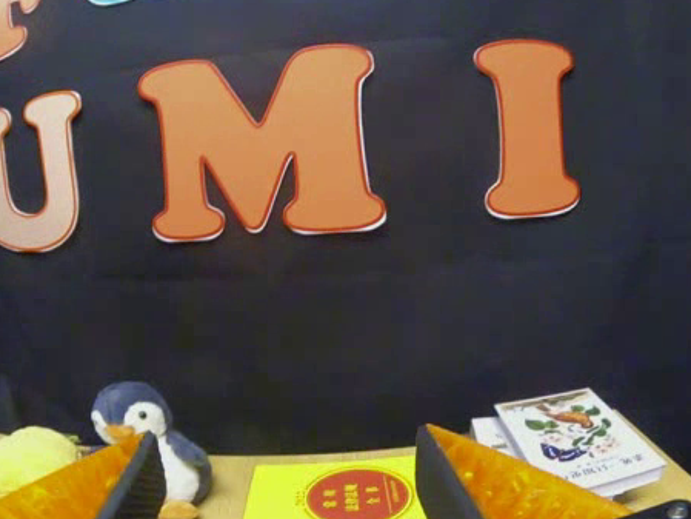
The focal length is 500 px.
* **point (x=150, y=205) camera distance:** 76 cm
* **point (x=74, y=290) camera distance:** 81 cm
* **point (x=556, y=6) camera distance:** 64 cm
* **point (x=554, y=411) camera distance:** 60 cm
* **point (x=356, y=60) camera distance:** 68 cm
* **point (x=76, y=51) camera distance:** 71 cm
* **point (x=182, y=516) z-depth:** 53 cm
